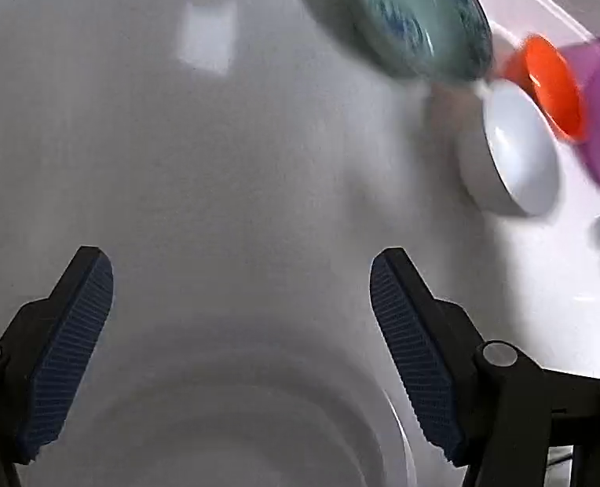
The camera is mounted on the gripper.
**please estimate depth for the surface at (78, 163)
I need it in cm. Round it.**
22 cm.

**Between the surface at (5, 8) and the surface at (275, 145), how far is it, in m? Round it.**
0.18 m.

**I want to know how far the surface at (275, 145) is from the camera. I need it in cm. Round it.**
28 cm.

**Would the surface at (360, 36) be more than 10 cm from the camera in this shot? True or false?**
True.

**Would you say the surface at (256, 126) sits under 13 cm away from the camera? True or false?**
False.

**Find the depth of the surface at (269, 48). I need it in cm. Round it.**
29 cm.

